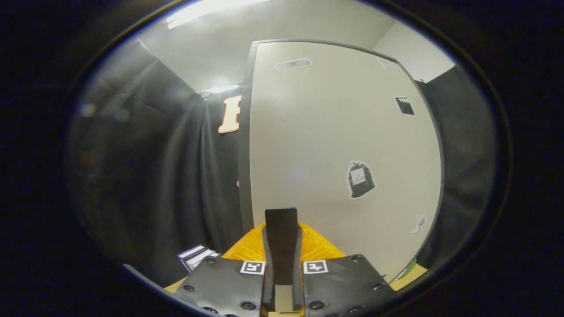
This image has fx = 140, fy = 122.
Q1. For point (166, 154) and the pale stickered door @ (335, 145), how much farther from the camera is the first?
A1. ~39.7cm

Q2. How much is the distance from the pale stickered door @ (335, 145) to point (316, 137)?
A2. ~2.5cm

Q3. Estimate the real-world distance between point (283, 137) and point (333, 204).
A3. ~10.4cm

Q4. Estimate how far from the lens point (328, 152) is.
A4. ~15.9cm

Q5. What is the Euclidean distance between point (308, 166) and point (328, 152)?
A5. ~3.0cm

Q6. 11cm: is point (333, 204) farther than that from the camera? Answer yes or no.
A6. Yes

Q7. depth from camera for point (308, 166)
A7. ~15.8cm

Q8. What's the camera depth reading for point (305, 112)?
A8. ~16.5cm

